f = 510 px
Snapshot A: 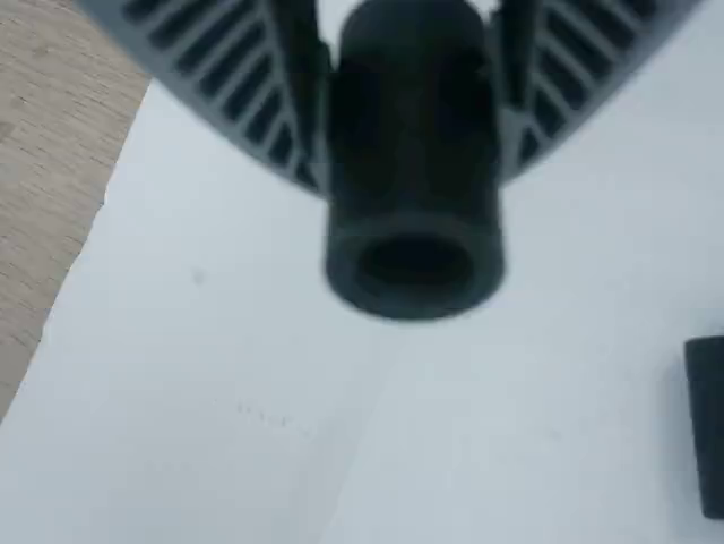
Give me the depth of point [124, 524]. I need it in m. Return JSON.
{"value_m": 0.224}
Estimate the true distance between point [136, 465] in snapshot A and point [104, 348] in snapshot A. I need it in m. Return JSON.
{"value_m": 0.053}
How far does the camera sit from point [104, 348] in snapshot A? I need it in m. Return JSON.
{"value_m": 0.221}
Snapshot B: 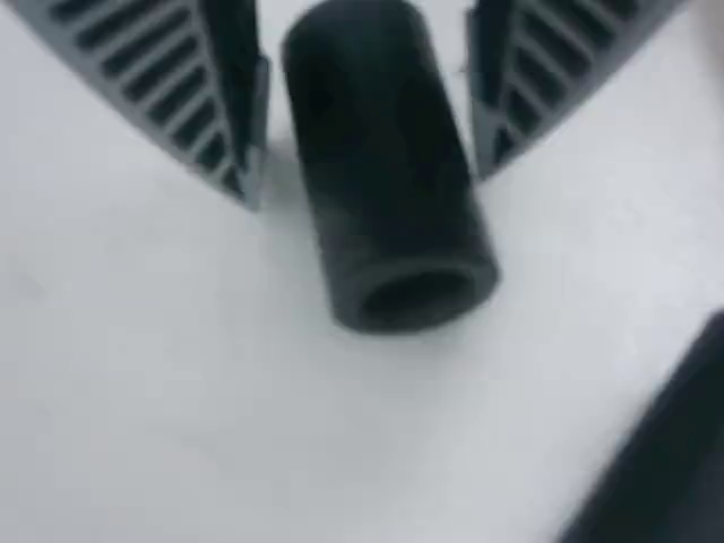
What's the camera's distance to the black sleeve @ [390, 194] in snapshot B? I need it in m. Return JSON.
{"value_m": 0.092}
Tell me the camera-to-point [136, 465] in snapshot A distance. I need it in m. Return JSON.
{"value_m": 0.225}
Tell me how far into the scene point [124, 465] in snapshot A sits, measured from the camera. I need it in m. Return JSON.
{"value_m": 0.225}
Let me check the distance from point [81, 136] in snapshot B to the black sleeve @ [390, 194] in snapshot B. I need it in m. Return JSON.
{"value_m": 0.078}
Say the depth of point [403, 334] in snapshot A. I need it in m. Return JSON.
{"value_m": 0.239}
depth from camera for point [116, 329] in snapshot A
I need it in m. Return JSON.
{"value_m": 0.221}
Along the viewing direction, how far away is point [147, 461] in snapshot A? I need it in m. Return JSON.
{"value_m": 0.226}
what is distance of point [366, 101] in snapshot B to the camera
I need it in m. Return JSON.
{"value_m": 0.095}
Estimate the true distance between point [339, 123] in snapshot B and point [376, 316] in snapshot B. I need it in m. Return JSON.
{"value_m": 0.040}
